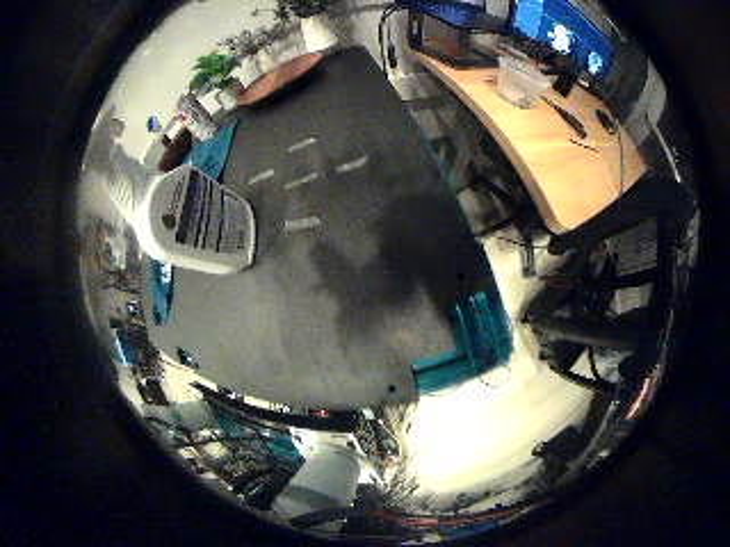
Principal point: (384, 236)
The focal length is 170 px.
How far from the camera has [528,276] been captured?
0.819 meters

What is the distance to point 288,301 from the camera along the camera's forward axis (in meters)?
0.162

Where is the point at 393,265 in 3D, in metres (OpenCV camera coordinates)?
(0.006, 0.034, 0.165)

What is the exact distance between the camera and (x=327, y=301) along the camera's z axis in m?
0.159

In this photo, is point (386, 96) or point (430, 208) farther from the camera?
point (386, 96)

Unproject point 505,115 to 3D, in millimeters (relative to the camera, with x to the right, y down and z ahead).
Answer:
(221, -217, 238)

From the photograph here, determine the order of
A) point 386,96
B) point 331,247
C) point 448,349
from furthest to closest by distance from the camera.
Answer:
point 386,96, point 331,247, point 448,349

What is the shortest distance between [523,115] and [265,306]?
0.533m

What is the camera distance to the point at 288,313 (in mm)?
158

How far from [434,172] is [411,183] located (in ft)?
0.105

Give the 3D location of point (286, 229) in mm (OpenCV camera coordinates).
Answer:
(-123, -2, 189)

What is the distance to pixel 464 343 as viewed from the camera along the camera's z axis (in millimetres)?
141

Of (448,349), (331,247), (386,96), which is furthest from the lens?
(386,96)

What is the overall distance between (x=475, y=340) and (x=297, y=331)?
7.24 inches

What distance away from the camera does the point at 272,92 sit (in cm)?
26.5

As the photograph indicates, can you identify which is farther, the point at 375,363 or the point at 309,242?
the point at 309,242

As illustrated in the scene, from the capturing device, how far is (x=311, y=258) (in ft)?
0.573

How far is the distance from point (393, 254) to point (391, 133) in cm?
16.8

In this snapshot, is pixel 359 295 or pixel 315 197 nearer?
pixel 359 295

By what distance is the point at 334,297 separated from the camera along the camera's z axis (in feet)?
0.526

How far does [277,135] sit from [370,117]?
178 millimetres

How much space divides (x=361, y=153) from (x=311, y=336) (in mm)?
223

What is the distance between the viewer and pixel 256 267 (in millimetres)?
177
